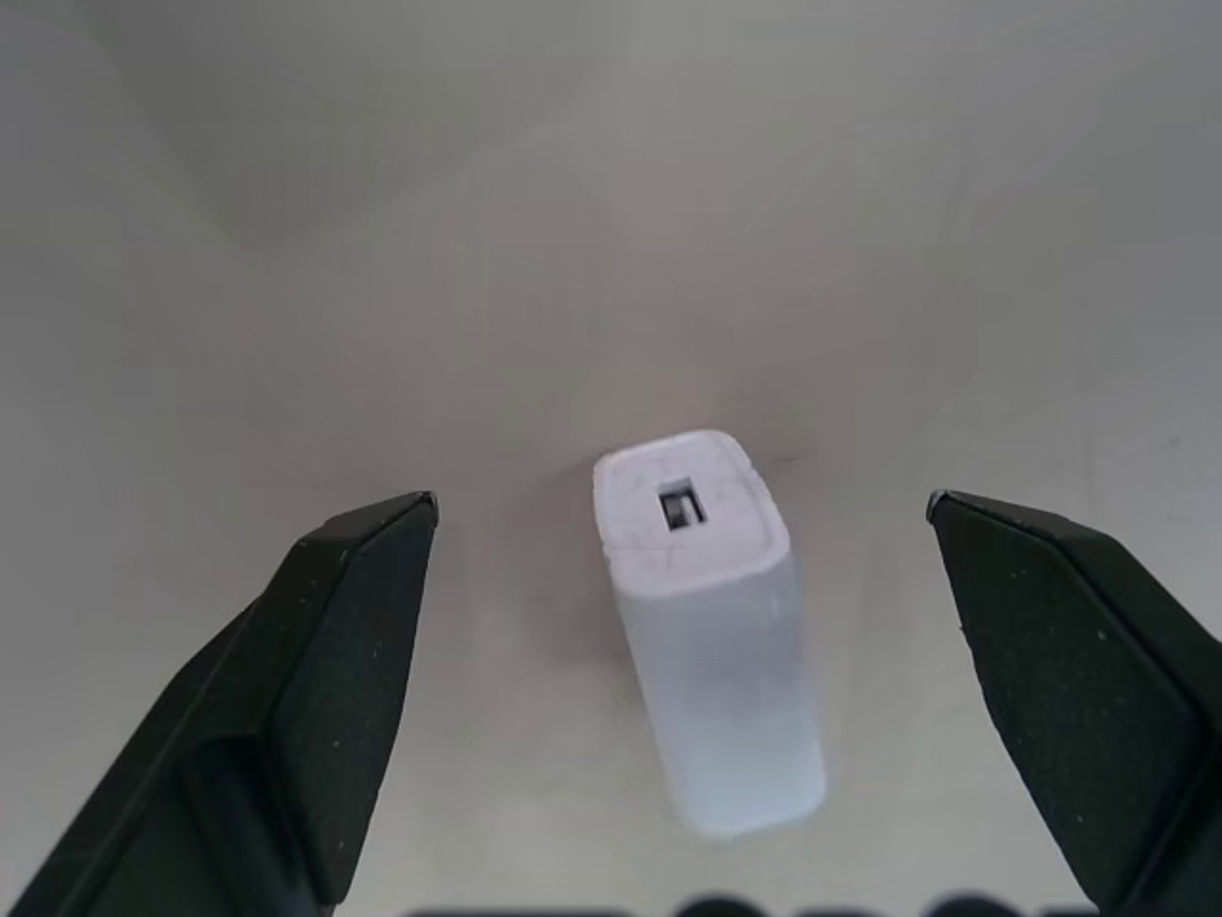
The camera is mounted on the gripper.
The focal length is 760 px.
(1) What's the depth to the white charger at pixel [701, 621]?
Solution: It's 3.4 in away.
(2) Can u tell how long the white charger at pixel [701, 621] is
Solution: It comes to about 2.1 in.
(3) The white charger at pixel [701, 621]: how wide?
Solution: About 0.8 in.
